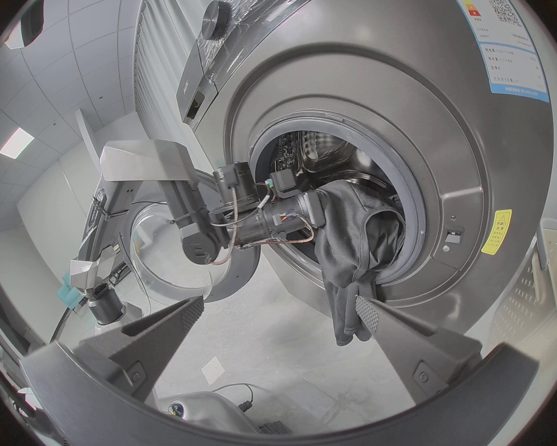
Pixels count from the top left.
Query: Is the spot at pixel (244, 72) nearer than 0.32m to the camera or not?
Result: Yes
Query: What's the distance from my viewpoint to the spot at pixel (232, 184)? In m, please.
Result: 0.214m
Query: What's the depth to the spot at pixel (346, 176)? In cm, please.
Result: 47.6cm
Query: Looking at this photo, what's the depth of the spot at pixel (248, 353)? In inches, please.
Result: 20.7in
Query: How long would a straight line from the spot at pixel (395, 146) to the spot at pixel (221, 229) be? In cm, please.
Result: 24.0cm
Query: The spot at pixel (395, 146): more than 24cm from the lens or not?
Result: No
